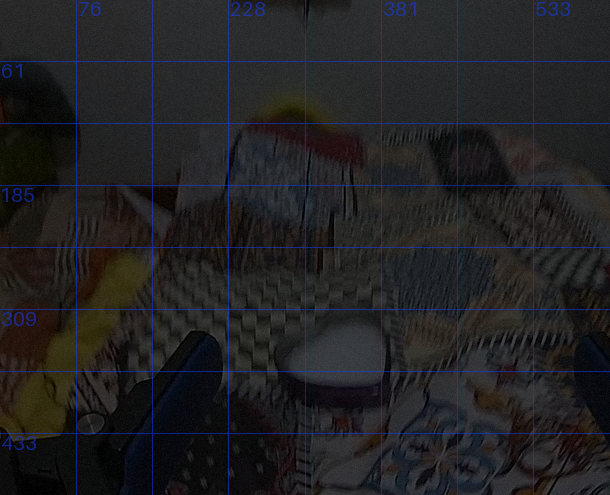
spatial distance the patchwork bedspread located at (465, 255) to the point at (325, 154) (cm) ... 40.4
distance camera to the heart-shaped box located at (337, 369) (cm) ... 33.1
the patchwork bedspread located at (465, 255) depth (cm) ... 46.2
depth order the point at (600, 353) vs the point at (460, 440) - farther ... point at (460, 440)
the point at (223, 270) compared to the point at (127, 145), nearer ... point at (223, 270)
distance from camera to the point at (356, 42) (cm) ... 133.2
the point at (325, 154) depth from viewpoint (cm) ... 78.9
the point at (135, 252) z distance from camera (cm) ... 93.3
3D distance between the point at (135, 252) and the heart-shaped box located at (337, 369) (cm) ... 74.0
